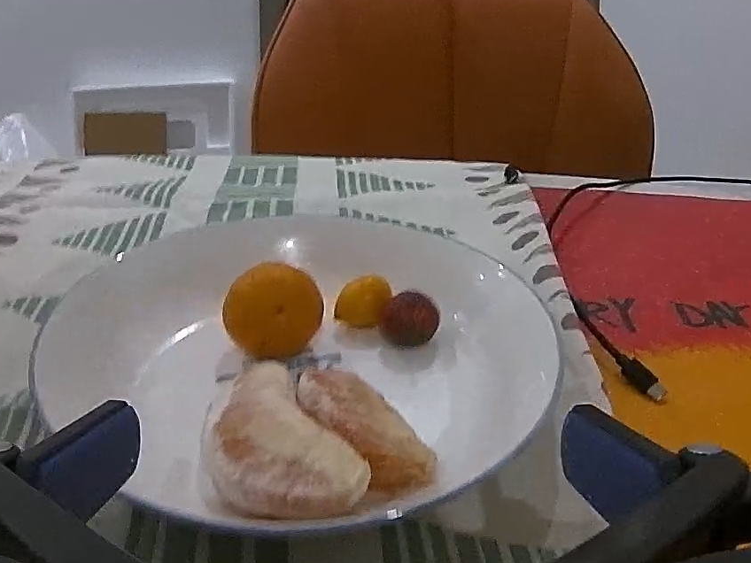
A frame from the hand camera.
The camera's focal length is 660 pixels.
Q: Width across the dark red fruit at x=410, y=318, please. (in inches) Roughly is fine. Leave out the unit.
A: 1
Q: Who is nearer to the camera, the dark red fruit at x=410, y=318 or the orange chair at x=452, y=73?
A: dark red fruit
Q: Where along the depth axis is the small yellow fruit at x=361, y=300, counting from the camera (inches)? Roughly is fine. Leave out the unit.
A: 12
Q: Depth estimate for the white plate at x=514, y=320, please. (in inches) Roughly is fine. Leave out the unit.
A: 11
